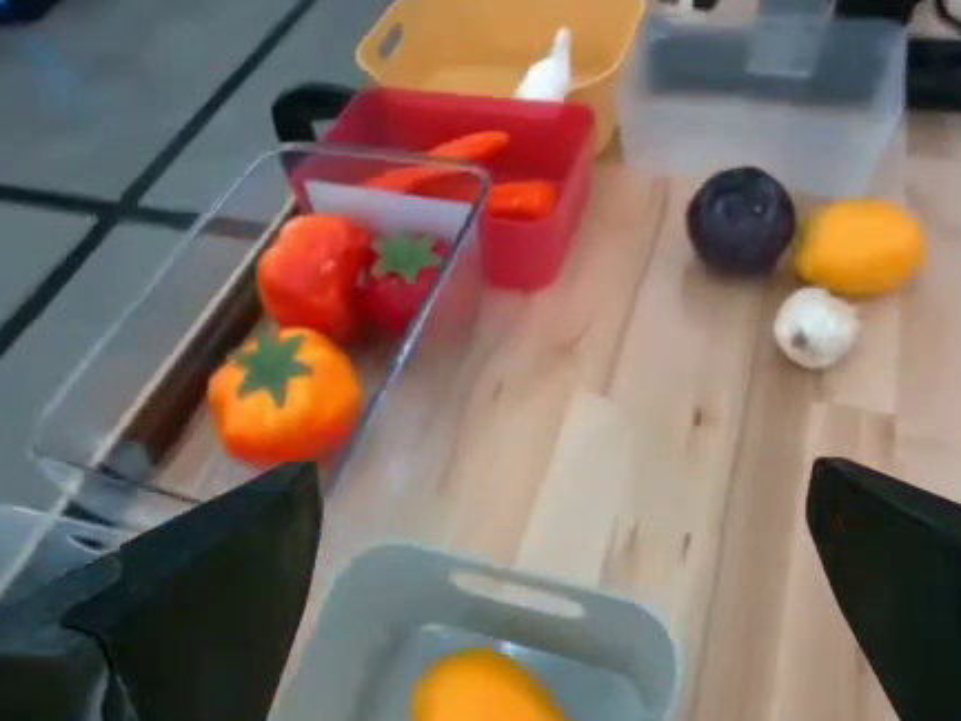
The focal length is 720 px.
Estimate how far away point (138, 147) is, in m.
2.198
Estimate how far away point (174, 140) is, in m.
2.189
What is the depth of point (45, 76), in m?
2.568
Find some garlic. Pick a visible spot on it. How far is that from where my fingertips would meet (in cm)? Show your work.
Where the fingertips would meet: pixel (566, 497), depth ≈ 11.0 cm
Garlic: pixel (815, 322), depth ≈ 39.6 cm
Ahead = object depth − fingertip depth = 39.6 − 11.0 = 28.6 cm
Right of the fingertips ≈ 16.4 cm
Down from the fingertips ≈ -4.6 cm
Distance = √(ahead² + right² + down²) = √(28.6² + 16.4² + (-4.6)²) = 33.3 cm
